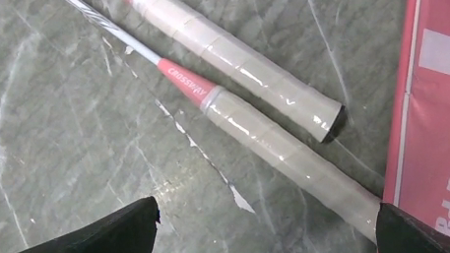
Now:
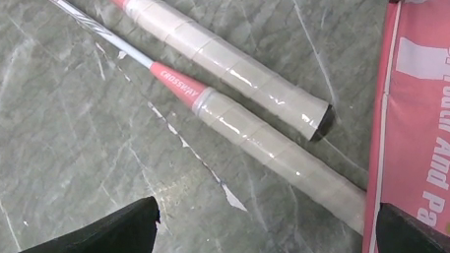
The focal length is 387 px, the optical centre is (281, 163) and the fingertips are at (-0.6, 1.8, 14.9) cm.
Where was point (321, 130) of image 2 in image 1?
[333, 131]
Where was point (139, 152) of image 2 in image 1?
[146, 151]
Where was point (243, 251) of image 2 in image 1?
out of view
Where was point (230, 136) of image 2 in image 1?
[239, 137]
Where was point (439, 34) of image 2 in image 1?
out of view
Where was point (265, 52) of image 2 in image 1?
[276, 49]
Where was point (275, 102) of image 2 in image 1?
[285, 102]
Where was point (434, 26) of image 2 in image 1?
out of view
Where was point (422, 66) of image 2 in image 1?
[447, 62]
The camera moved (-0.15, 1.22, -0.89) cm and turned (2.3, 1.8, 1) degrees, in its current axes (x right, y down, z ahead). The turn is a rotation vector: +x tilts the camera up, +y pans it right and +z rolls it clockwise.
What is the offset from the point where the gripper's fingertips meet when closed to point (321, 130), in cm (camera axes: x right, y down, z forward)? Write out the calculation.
Match in image 1: (333, 131)
Lens distortion: small
Without the rotation = (333, 131) rotated by (-2.3, -1.8, -1) degrees = (320, 146)
Shift in y = 146 - 130 = 16 px
Pixels from centre = 146 - 163 = -17 px
Depth = (focal length * move down - pixels from centre * move ahead) / shift = (387 * 1.22 - (-17) * (-0.89)) / 16 = (472.14 - 15.13) / 16 = 457.01 / 16 = 28.6 cm
Right of the camera = (x - centre x) * depth / focal length = (321 - 281) * 28.6 / 387 = 3.0 cm
Down from the camera = (y - centre y) * depth / focal length = (130 - 163) * 28.6 / 387 = -2.4 cm
Offset = (right, down, depth) - fingertips = (3.0, -2.4, 28.6) - (-0.6, 1.8, 14.9) = (3.6, -4.2, 13.7) cm
Between the fingers? no
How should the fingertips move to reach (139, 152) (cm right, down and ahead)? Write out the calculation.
Match in image 1: (146, 151)
Lens distortion: small
Without the rotation = (146, 151) rotated by (-2.3, -1.8, -1) degrees = (132, 169)
Shift in y = 169 - 152 = 17 px
Pixels from centre = 169 - 163 = 6 px
Depth = (focal length * move down - pixels from centre * move ahead) / shift = (387 * 1.22 - 6 * (-0.89)) / 17 = (472.14 - (-5.34)) / 17 = 477.48 / 17 = 28.1 cm
Right of the camera = (x - centre x) * depth / focal length = (139 - 281) * 28.1 / 387 = -10.3 cm
Down from the camera = (y - centre y) * depth / focal length = (152 - 163) * 28.1 / 387 = -0.8 cm
Offset = (right, down, depth) - fingertips = (-10.3, -0.8, 28.1) - (-0.6, 1.8, 14.9) = (-9.7, -2.6, 13.2) cm
Between the fingers? no
